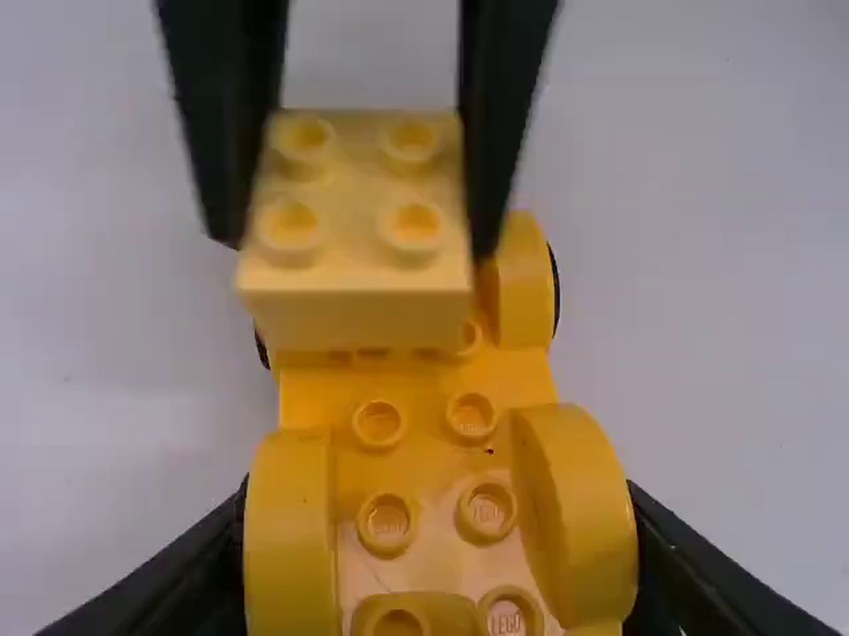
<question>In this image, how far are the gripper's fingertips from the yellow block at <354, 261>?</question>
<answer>Approx. 2.0 inches.</answer>
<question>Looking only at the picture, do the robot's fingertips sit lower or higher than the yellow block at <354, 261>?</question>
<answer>Lower.</answer>
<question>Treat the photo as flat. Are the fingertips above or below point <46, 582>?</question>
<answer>Above.</answer>
